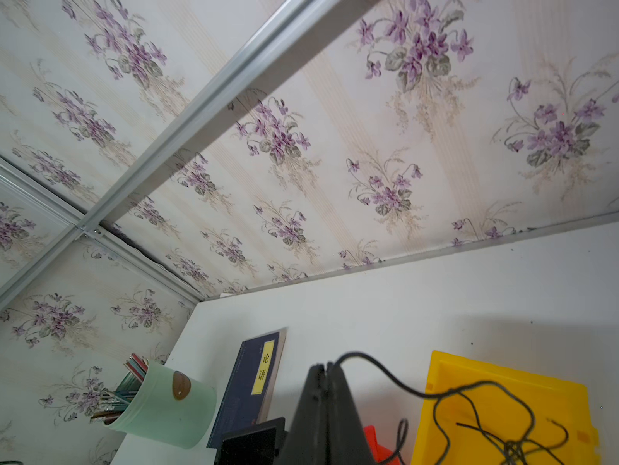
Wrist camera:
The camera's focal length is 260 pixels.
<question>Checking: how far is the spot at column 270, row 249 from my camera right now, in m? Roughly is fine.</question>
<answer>0.63 m</answer>
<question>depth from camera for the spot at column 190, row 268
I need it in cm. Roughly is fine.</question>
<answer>82 cm</answer>
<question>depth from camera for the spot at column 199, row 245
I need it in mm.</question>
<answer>718 mm</answer>
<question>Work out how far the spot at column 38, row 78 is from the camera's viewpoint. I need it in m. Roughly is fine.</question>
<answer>0.47 m</answer>
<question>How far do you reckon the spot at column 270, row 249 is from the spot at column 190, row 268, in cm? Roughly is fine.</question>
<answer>34 cm</answer>
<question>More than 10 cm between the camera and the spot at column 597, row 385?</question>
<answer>yes</answer>
